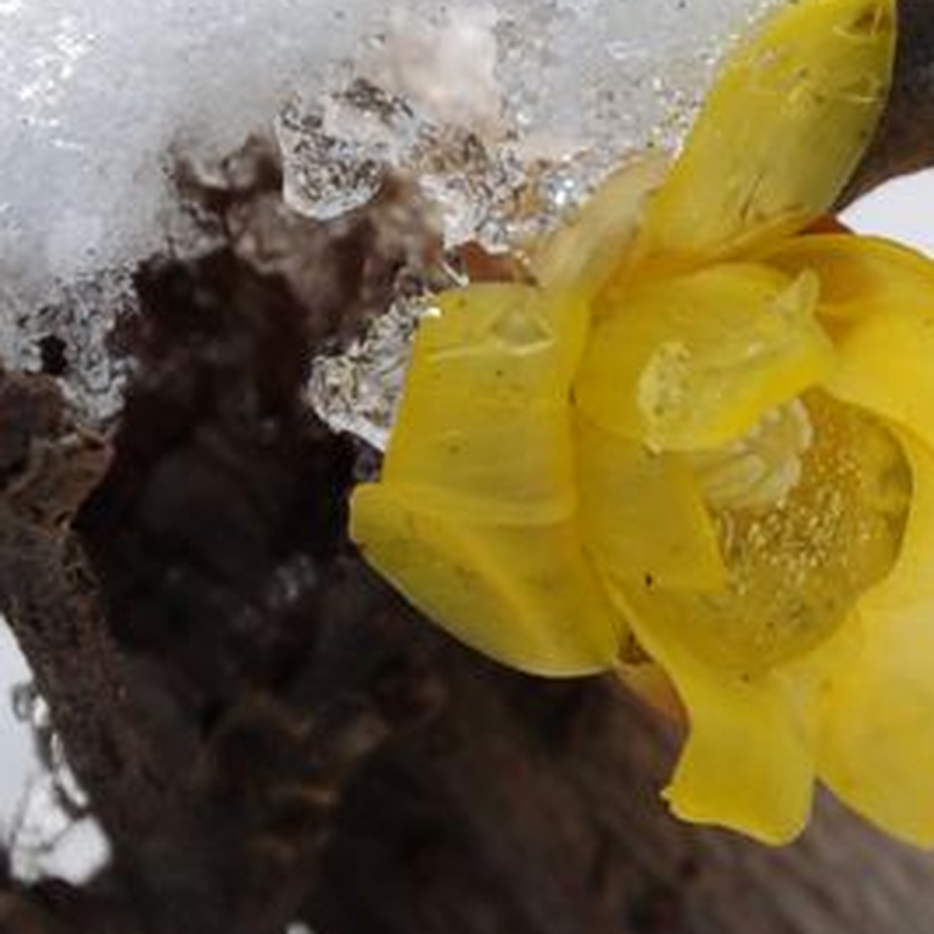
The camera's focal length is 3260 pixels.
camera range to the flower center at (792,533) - 9 centimeters.
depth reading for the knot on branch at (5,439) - 8 centimeters.
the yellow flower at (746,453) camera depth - 9 centimeters.
